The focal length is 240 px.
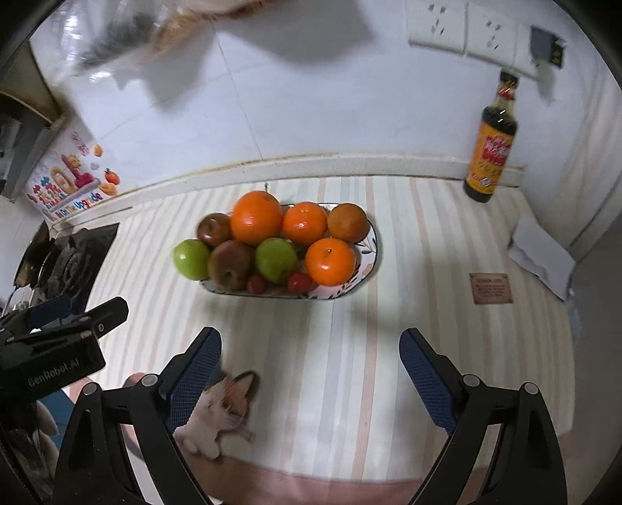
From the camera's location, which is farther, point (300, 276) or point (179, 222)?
point (179, 222)

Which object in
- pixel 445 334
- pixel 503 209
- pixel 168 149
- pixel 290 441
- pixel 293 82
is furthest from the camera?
pixel 168 149

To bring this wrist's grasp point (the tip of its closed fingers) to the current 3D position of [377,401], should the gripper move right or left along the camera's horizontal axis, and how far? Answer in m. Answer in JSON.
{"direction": "right", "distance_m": 0.078}

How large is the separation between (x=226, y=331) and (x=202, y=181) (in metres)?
0.337

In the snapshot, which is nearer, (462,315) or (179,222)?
(462,315)

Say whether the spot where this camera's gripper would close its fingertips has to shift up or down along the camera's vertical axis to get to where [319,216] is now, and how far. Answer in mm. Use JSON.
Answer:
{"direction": "up", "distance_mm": 101}

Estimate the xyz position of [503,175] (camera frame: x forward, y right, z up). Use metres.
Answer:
(0.345, 0.394, 0.182)

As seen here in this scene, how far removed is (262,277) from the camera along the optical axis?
305 millimetres

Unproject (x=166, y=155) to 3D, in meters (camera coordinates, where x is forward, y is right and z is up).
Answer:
(0.417, -0.311, 0.235)

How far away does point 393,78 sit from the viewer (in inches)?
10.18

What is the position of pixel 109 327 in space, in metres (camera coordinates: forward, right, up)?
(0.112, -0.131, -0.041)

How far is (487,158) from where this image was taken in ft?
0.902

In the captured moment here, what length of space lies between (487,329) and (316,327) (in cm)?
23.4

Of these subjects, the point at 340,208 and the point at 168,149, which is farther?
the point at 168,149

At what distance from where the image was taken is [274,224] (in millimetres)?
327

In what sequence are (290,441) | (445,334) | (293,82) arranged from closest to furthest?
(290,441) < (445,334) < (293,82)

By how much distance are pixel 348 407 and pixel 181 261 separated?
0.926 feet

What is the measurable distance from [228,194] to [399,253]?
35.1cm

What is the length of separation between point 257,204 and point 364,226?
0.147m

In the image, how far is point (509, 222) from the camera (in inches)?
12.58

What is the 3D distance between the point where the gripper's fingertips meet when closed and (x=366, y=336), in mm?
175

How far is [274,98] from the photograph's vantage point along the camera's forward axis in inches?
12.39

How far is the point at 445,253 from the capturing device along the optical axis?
12.45 inches

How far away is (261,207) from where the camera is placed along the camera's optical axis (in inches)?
12.55

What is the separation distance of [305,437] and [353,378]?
0.093 metres

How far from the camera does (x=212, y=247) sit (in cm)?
33.1

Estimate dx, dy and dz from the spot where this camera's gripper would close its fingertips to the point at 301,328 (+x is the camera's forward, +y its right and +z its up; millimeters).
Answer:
(172, -12, -46)
